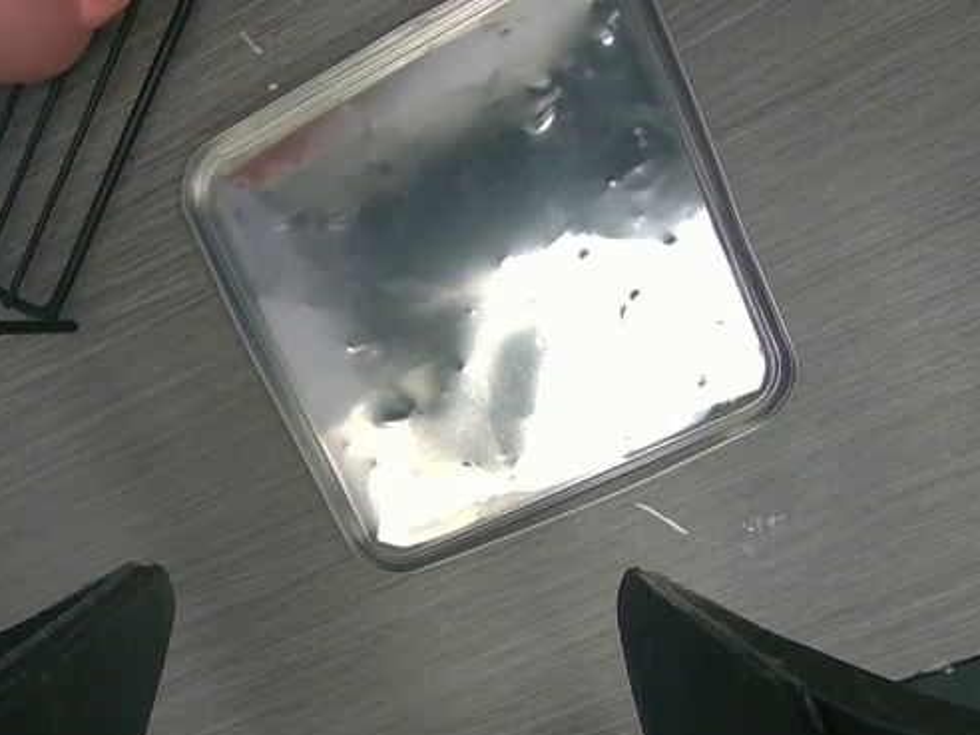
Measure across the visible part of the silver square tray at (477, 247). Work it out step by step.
True span ≈ 19.0 cm
Edge pixels: (261, 371), (716, 164)
Apparent span = sqrt((716 - 261)^2 + (371 - 164)^2) = 500 px
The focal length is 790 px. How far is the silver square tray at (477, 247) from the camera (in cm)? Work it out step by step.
Depth = focal length * true span / apparent span = 790 * 19.0 / 500 = 30.0 cm
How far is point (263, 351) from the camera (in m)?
0.32
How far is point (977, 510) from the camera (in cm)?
29.8
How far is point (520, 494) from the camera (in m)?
0.32
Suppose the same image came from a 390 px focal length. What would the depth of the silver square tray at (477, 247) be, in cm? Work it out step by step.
Depth = focal length * true span / apparent span = 390 * 19.0 / 500 = 14.8 cm
